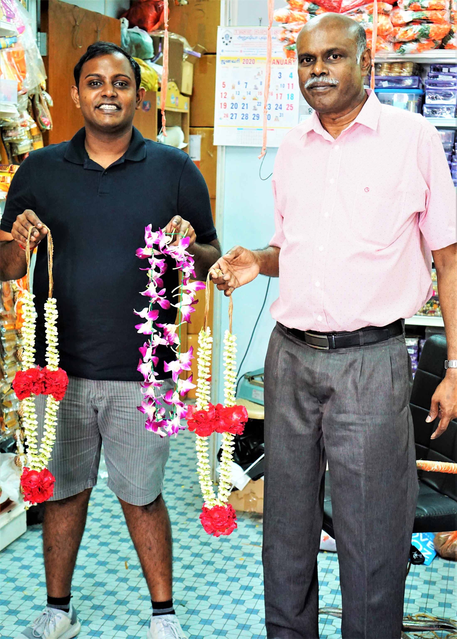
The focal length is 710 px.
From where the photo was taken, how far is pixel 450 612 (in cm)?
252

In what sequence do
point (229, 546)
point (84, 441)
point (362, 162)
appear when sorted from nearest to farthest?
point (362, 162), point (84, 441), point (229, 546)

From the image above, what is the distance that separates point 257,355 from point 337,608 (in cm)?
131

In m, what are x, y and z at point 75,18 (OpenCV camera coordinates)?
(-0.80, -1.58, 3.71)

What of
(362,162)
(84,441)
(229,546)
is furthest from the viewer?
(229,546)

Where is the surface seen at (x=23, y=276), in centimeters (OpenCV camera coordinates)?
(-66, -14, 226)

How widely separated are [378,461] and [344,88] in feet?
3.04

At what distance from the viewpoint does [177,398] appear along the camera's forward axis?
1835 millimetres

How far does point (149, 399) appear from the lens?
198cm

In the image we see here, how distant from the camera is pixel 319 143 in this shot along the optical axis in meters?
1.85

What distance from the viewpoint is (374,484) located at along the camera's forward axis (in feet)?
5.84

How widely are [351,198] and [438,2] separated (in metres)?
1.47

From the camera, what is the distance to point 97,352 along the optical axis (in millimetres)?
2109

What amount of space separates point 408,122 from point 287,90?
149 centimetres

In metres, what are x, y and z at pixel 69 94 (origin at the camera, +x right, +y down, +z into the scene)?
(-0.84, -1.20, 3.76)

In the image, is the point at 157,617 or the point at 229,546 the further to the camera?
the point at 229,546

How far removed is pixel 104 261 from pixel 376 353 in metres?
0.83

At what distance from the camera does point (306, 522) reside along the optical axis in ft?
6.39

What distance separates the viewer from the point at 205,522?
1854 millimetres

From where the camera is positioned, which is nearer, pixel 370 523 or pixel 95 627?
pixel 370 523

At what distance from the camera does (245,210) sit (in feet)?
10.9

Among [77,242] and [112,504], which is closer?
[77,242]

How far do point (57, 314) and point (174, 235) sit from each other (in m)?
0.44
